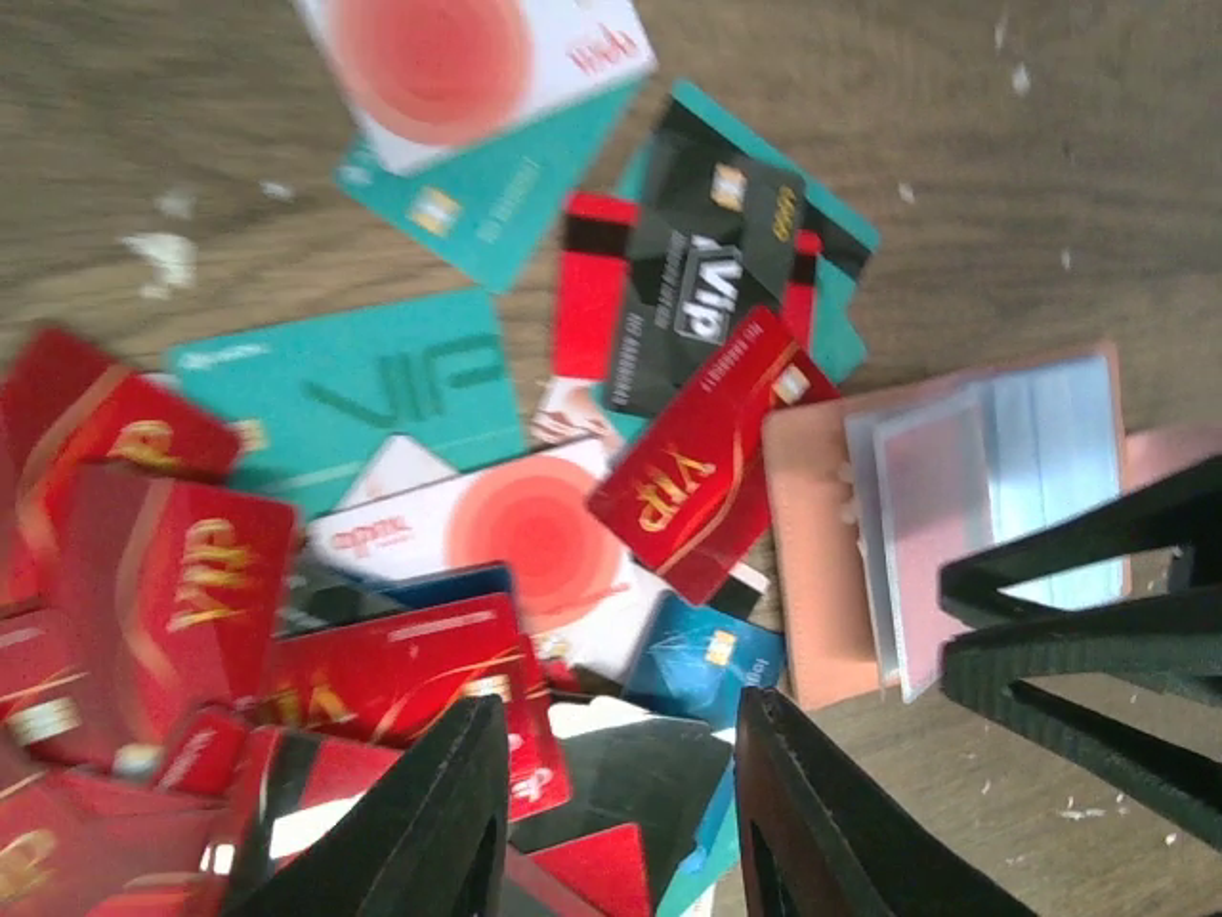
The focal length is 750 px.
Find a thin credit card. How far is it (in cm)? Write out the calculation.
Position in the image: (711, 243)
Edge pixels: (677, 393), (734, 153)
Span in pixels = √((734 − 677)² + (393 − 153)²) = 247 px
Physical span ≈ 7.6 cm
Distance = focal length × physical span / span in pixels = 750 × 7.6 / 247 = 23.1 cm
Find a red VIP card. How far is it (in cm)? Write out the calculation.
Position in the image: (684, 497)
Edge pixels: (638, 561), (809, 358)
Span in pixels = √((809 − 638)² + (561 − 358)²) = 265 px
Physical span ≈ 8.6 cm
Distance = focal length × physical span / span in pixels = 750 × 8.6 / 265 = 24.3 cm
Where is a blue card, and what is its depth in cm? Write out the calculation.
Position in the image: (316, 390)
Edge pixels: (243, 432), (510, 373)
Span in pixels = √((510 − 243)² + (432 − 373)²) = 273 px
Physical span ≈ 7.3 cm
Distance = focal length × physical span / span in pixels = 750 × 7.3 / 273 = 20.1 cm
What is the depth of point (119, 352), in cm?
18.7
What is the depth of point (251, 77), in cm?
18.9
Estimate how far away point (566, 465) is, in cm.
22.5
